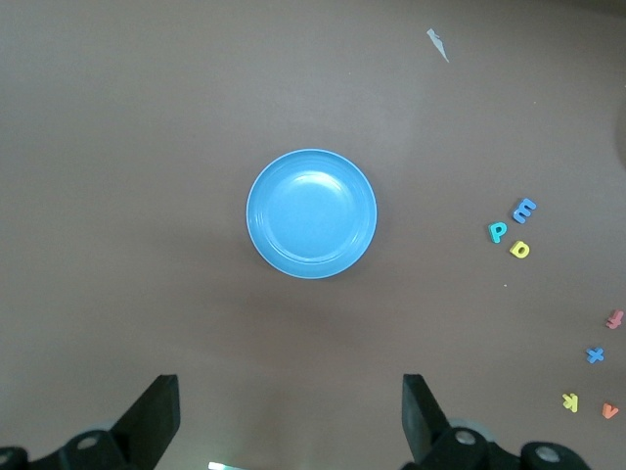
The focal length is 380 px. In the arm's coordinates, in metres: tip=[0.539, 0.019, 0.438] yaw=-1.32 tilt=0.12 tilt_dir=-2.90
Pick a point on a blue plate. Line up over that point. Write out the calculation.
Blue plate: at (311, 201)
Spot straight below the gripper: (309, 220)
Offset right in the picture: about 0.004 m
Offset up in the picture: about 0.029 m
Picture right, in the arm's axes = (cos(yaw), sin(yaw)) = (cos(-1.32), sin(-1.32)) = (0.248, -0.969)
Picture up, in the arm's axes = (-sin(yaw), cos(yaw)) = (0.969, 0.248)
Move = offset right * picture right + offset up * picture up = 0.004 * (0.248, -0.969) + 0.029 * (0.969, 0.248) = (0.029, 0.003) m
Goal = tip + move = (0.539, 0.019) + (0.029, 0.003) = (0.568, 0.022) m
Length of the move = sqrt(0.029^2 + 0.003^2) = 0.029 m
Lined up already (within 0.02 m)? 0.029 >= 0.02, so no
